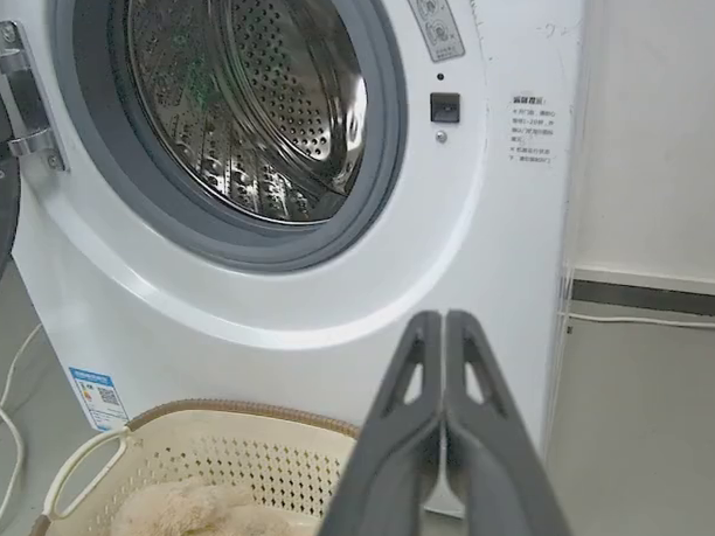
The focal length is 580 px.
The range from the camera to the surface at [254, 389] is 0.643 m.
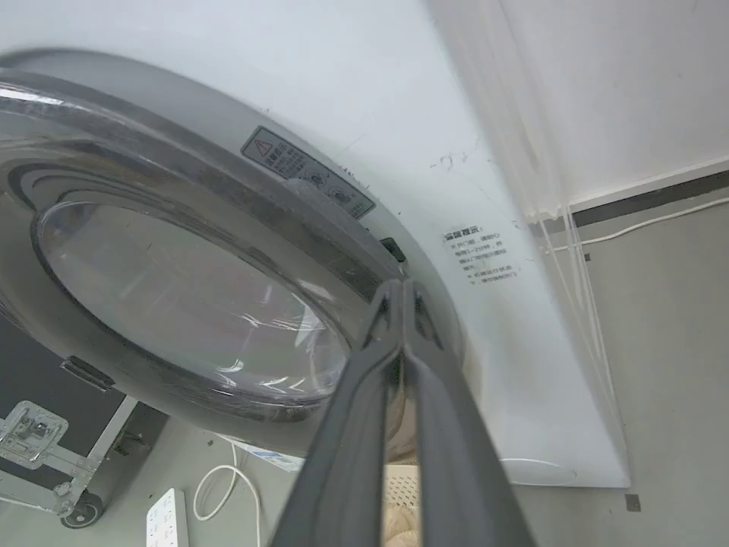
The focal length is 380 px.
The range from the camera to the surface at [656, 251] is 0.660 m.
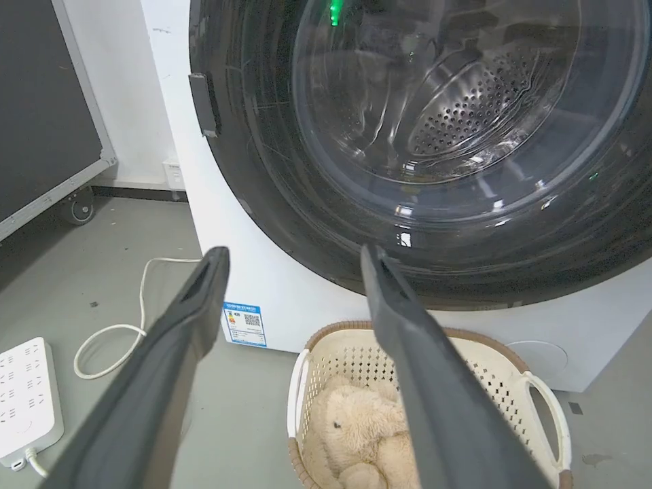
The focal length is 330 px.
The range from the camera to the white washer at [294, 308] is 0.529 m.
